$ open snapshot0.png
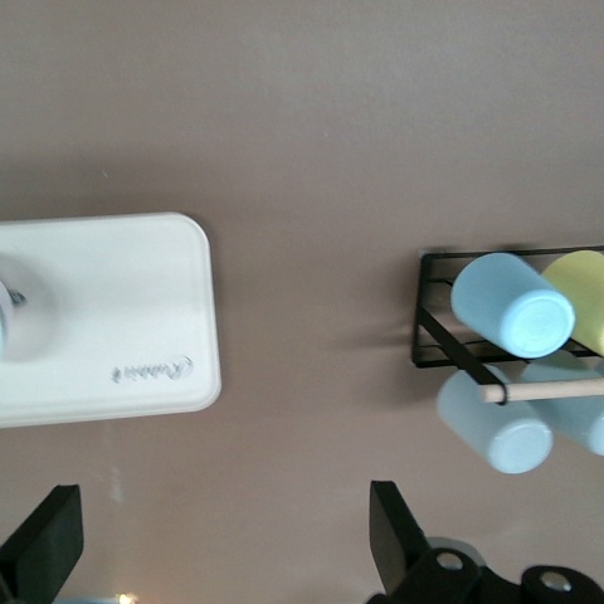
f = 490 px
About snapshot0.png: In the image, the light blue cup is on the right.
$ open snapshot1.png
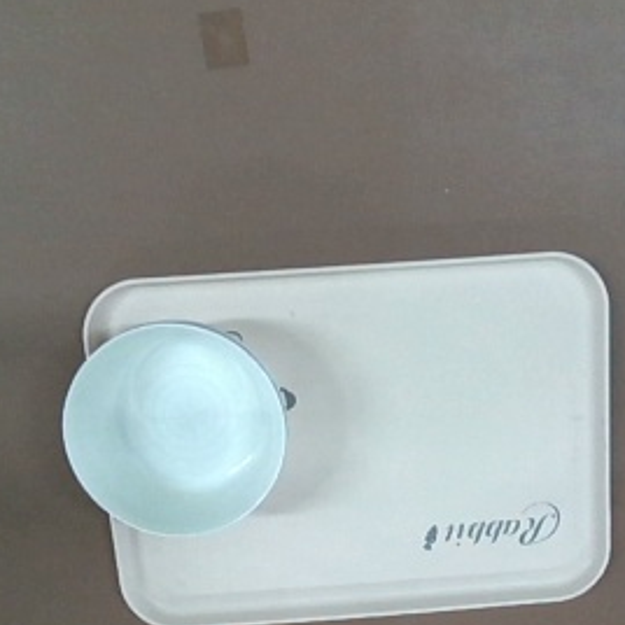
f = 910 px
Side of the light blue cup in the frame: left.
